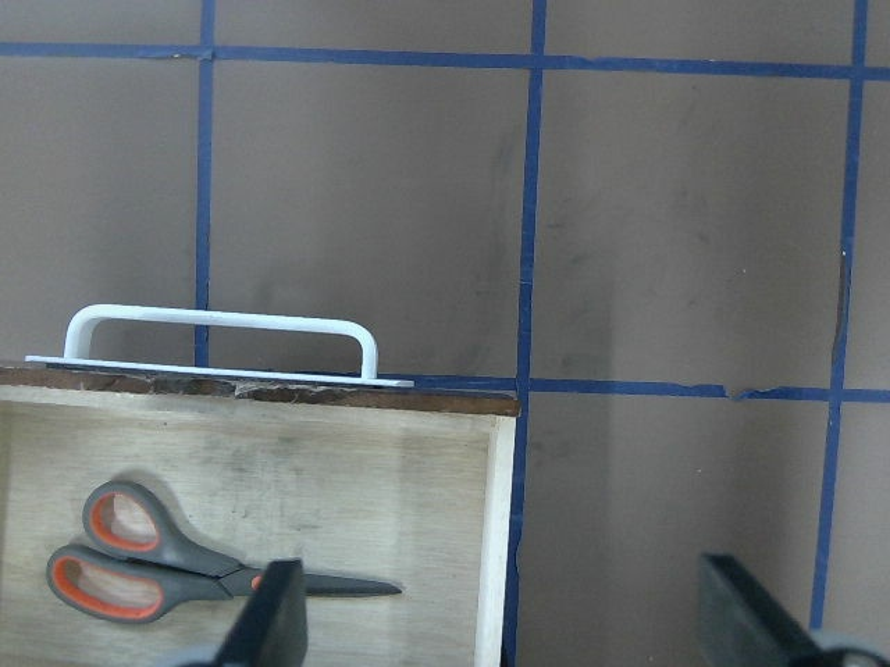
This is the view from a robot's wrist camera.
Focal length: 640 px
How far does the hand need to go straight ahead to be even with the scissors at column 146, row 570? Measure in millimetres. 200 mm
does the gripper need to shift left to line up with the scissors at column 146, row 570 yes
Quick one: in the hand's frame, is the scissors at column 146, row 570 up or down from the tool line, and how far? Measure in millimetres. down 96 mm
